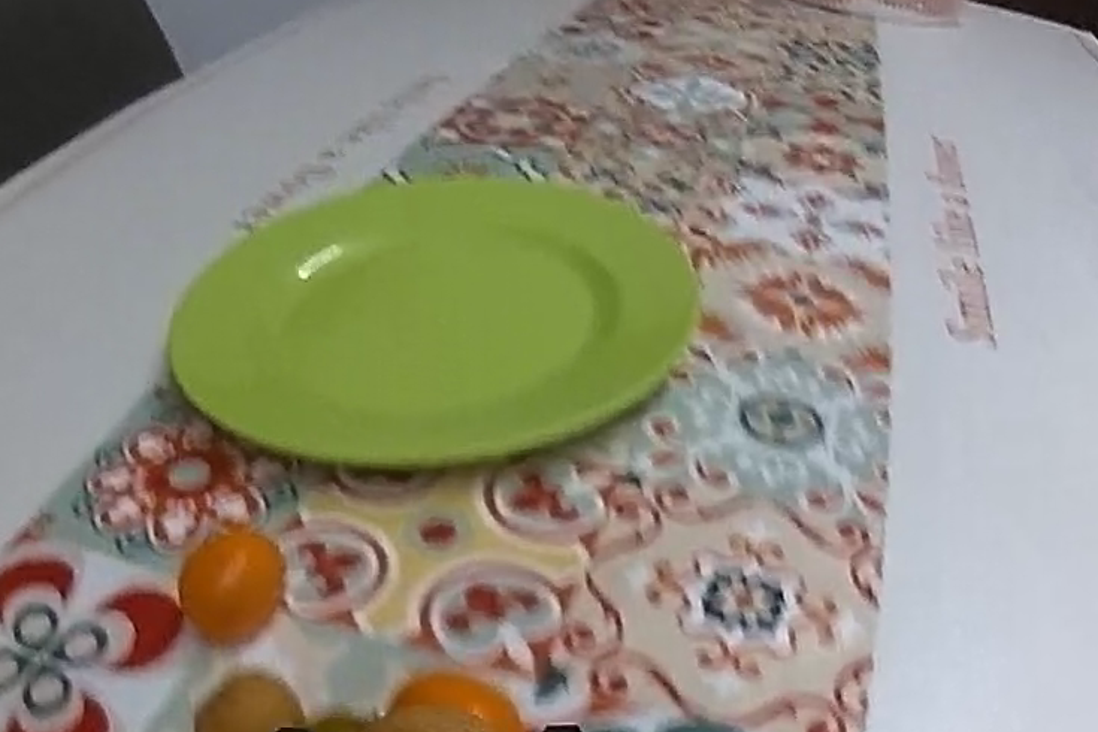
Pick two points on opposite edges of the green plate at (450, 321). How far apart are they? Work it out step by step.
True size ≈ 21.3 cm
Edge pixels: (170, 342), (697, 304)
Size in pixels = sqrt((697 - 170)^2 + (342 - 304)^2) = 528 px
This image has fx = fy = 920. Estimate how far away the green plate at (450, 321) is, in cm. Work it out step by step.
Distance from the camera = focal length * true size / size in pixels = 920 * 21.3 / 528 = 37.1 cm
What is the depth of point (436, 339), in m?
0.373
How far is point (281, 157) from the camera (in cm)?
55.9
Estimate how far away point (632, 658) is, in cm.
25.4
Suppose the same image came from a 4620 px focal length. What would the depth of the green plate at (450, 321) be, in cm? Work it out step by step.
Distance from the camera = focal length * true size / size in pixels = 4620 * 21.3 / 528 = 186.4 cm
